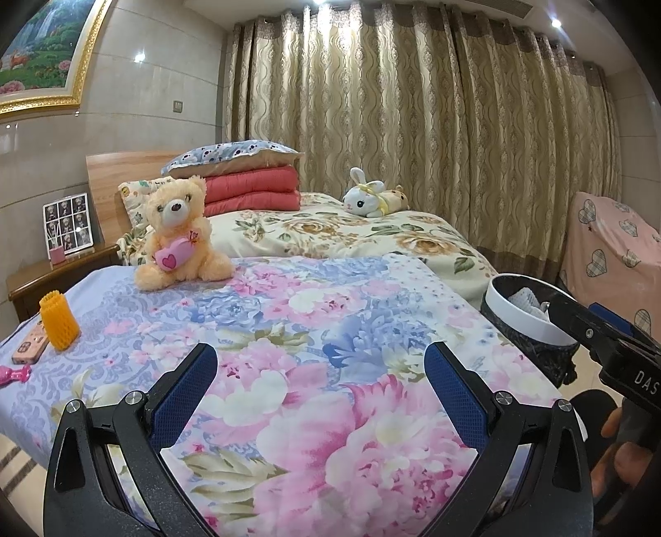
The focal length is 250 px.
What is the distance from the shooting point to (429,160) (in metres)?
1.443

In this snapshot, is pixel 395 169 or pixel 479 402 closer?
pixel 479 402

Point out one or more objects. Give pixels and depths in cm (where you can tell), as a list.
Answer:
- orange foam fruit net (59,326)
- phone (31,340)
- pink toy (14,374)
- rabbit plush (369,200): 95.0 cm
- teddy bear (179,235): 41.3 cm
- nightstand (49,276)

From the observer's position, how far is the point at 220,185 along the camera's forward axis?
94.2cm

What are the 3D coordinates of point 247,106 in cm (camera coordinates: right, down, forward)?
(-54.5, -128.3, 162.5)

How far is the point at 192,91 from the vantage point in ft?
4.509

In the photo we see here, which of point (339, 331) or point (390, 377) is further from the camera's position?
point (339, 331)

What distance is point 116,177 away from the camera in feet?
2.948

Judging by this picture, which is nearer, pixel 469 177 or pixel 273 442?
pixel 273 442

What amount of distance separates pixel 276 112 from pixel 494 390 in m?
1.982

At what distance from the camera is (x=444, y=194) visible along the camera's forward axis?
4.994 ft

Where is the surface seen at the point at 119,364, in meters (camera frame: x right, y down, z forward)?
(-0.235, 0.111, 0.220)

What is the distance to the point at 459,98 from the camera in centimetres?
120.6

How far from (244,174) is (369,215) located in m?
0.533

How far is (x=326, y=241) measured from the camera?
27.42 inches

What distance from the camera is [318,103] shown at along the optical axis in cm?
152.9

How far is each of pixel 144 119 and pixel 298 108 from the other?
3.502 feet

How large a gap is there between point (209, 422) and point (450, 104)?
6.350 ft
